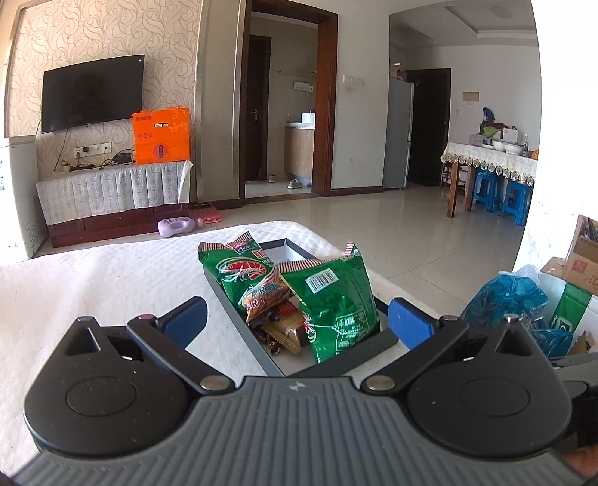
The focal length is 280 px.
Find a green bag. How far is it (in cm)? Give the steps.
Location: (333, 291)
Edge pixels: (319, 260), (353, 345)
Size in pixels = sqrt((353 - 319)**2 + (345 - 260)**2) = 92 px
Real size ~ 11.5 cm
Distance from the camera = focal length * real size / size in pixels = 280 * 11.5 / 92 = 35.0 cm
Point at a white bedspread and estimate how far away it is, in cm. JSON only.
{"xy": [113, 284], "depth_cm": 48.7}
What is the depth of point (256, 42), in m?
3.390
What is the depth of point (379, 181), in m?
3.792
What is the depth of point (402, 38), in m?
4.022
